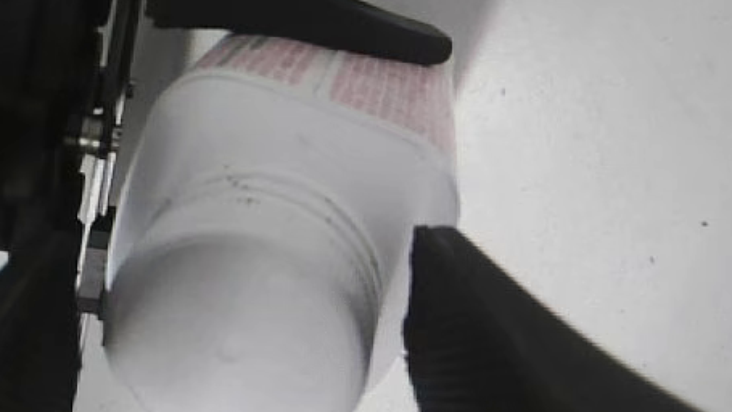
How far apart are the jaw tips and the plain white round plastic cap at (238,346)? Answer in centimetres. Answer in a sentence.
The separation between the fingertips and the plain white round plastic cap at (238,346) measures 1.1 centimetres.
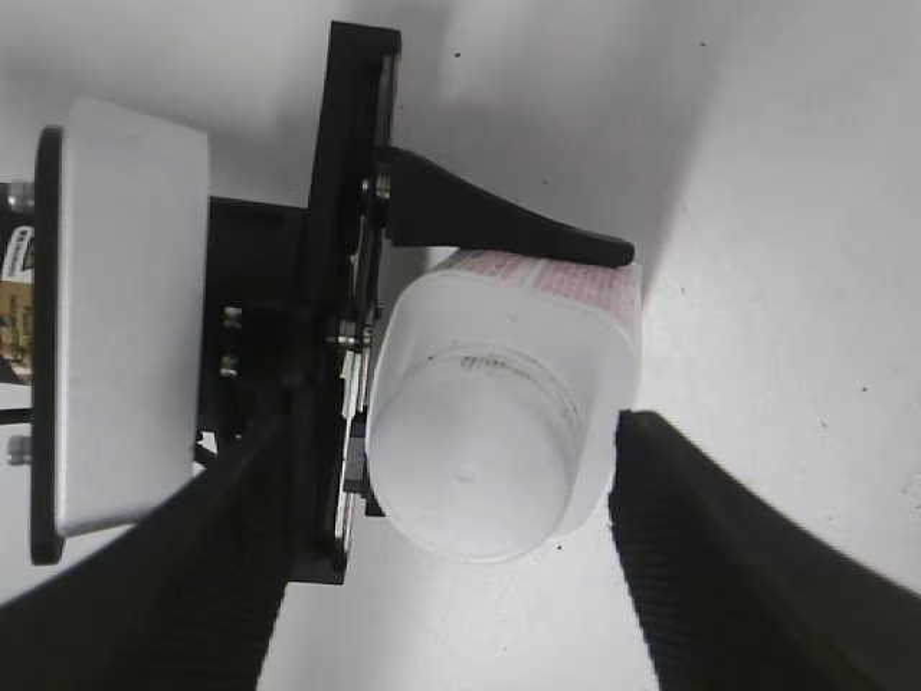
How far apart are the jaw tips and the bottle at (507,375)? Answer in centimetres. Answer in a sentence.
The separation between the fingertips and the bottle at (507,375) measures 2.0 centimetres.
